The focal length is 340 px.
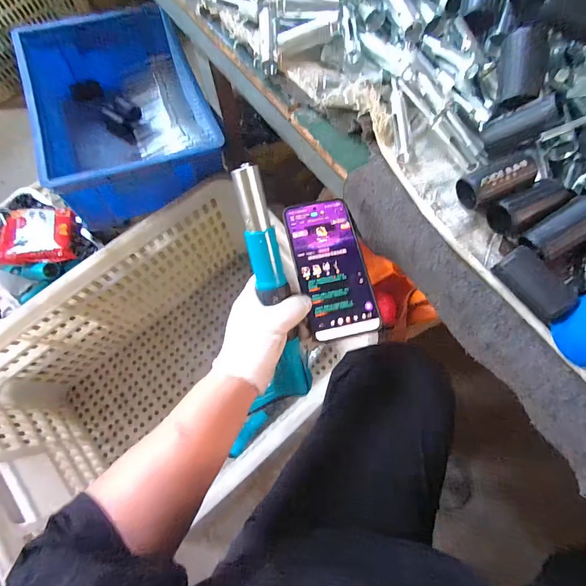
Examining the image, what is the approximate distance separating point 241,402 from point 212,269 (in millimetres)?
656

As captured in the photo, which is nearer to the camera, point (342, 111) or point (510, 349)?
point (510, 349)

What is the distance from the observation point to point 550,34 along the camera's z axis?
34.3cm

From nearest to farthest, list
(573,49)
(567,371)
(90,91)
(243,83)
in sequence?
1. (567,371)
2. (573,49)
3. (243,83)
4. (90,91)

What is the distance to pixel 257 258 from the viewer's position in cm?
33.5

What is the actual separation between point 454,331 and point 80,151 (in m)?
0.833

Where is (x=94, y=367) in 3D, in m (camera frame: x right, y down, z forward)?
(-0.522, 0.193, 0.895)

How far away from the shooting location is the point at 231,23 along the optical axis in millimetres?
413

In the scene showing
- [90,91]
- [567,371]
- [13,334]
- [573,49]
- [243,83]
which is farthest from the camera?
[90,91]

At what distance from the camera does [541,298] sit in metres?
0.288

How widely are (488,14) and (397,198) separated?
20.2cm

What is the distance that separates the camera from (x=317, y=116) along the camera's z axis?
1.277 feet

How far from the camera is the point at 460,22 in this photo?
1.146 ft

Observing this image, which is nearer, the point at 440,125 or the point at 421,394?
the point at 440,125

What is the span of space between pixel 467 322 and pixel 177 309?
0.783m

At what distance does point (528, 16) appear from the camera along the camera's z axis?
0.342m

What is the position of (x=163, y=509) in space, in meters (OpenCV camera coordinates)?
(-0.109, 0.182, 0.291)

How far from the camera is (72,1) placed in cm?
111.5

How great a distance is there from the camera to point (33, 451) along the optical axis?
0.672m

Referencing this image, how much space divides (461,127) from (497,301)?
0.182 metres

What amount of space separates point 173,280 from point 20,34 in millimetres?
572

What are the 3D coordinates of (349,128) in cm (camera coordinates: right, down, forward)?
(6.2, -18.1, 37.5)

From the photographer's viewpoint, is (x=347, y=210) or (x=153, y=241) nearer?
(x=347, y=210)
